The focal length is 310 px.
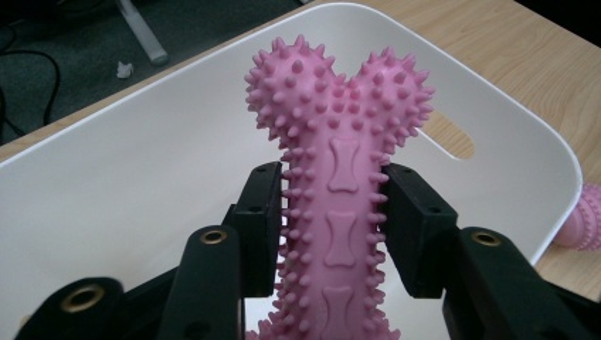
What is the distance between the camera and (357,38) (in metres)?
0.213

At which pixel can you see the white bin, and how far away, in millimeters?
(143, 186), 207 millimeters

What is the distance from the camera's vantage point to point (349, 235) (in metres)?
0.083

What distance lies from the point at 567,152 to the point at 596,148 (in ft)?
0.848

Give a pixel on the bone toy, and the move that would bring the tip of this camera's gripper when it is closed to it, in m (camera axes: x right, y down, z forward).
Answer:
[340, 176], offset (0.001, -0.005, -0.027)

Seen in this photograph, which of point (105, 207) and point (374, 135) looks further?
point (105, 207)

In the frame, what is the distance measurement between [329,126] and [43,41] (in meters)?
1.763

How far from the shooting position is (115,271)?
0.751ft

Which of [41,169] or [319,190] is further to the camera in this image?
[41,169]

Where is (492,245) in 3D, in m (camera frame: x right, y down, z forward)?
(0.043, 0.017, 0.067)

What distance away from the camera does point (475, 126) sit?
18.3cm

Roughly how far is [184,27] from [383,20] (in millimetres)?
1440

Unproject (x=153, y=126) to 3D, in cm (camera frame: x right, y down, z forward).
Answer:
(-8.6, -2.5, 18.1)

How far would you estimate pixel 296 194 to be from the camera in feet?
0.286

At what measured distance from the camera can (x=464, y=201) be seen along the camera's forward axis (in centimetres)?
21.6

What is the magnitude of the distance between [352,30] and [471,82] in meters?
0.086

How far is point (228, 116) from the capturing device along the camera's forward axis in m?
0.217

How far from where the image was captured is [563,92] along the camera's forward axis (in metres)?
0.362

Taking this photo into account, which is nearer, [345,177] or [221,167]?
[345,177]
